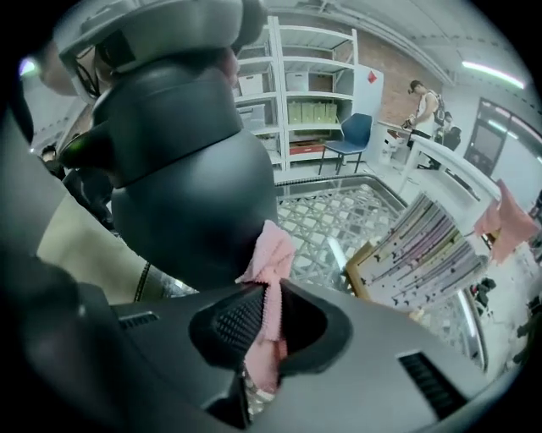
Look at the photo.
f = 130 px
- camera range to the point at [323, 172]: 1.72 metres
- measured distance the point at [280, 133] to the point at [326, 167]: 0.87 metres
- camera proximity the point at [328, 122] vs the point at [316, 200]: The point at [316, 200]
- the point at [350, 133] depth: 1.28 metres
